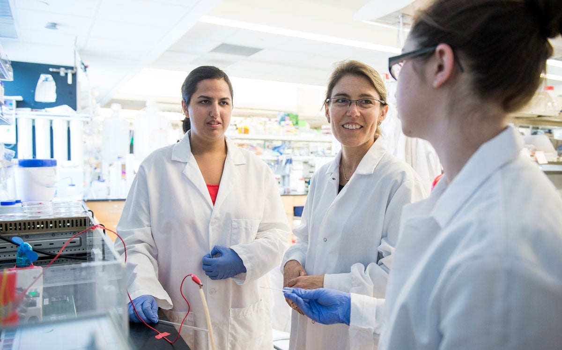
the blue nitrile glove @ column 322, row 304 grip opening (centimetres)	8.2
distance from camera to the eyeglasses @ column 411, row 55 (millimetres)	975
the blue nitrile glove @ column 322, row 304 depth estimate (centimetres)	128.8
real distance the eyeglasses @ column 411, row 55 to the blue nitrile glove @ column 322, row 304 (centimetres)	63.8
